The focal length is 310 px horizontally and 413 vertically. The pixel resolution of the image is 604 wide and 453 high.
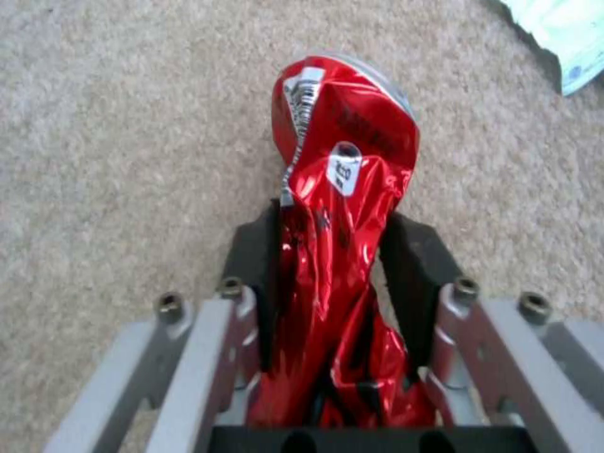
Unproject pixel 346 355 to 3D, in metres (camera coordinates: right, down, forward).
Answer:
(0.014, 0.030, 0.096)

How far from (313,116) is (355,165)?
20mm

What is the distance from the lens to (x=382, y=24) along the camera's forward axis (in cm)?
17.8

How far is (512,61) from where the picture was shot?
17.7 cm

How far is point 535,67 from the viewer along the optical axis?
17.8cm

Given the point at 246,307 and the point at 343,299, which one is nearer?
the point at 246,307

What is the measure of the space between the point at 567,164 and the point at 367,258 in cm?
13.8

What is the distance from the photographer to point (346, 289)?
10.1cm

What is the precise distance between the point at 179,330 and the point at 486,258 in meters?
0.141

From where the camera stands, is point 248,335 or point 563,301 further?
point 563,301

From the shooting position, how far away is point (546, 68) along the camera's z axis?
0.178 meters

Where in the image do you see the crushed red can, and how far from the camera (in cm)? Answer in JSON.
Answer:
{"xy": [343, 182], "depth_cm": 10.7}

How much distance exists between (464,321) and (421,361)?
0.020m

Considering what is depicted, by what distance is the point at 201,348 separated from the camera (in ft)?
0.210

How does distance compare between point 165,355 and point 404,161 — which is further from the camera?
point 404,161

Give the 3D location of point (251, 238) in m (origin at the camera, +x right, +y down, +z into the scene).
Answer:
(-0.017, 0.003, 0.101)

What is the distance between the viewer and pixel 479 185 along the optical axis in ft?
0.514

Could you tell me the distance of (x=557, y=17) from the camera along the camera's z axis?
0.600ft
